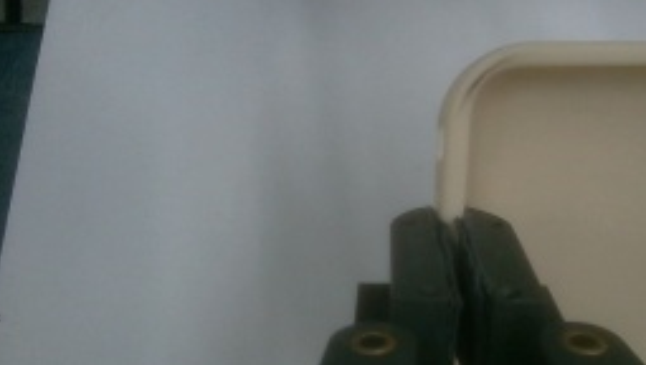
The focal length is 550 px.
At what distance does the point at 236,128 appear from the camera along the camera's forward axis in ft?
0.715

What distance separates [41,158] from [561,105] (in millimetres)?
180

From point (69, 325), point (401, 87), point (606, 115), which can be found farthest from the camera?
point (401, 87)

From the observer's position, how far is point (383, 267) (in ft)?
0.639

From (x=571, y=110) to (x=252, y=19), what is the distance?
0.180m

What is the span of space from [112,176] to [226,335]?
0.071m

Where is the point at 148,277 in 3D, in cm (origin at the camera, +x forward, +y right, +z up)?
(18.9, -5.7, -3.2)

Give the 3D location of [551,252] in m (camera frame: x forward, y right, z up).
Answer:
(0.097, 0.042, -0.013)

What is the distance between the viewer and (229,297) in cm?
18.7

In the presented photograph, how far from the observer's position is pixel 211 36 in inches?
9.37

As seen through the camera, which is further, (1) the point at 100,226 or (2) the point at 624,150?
(1) the point at 100,226

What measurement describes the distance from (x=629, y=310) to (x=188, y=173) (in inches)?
6.12

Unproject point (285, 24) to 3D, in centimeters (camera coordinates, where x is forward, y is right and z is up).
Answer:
(24.4, -1.5, 6.8)

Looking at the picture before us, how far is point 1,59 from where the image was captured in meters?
0.281

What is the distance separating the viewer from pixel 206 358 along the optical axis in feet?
0.580

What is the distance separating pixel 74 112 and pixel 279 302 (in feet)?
0.342

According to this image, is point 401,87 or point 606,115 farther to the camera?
point 401,87

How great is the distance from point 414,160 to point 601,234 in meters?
0.126

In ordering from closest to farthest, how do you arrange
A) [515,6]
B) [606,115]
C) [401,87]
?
[606,115] < [401,87] < [515,6]

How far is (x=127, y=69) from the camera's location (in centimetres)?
22.7

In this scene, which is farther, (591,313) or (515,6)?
(515,6)

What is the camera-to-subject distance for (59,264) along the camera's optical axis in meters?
0.189

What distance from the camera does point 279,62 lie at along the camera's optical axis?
23.5 centimetres
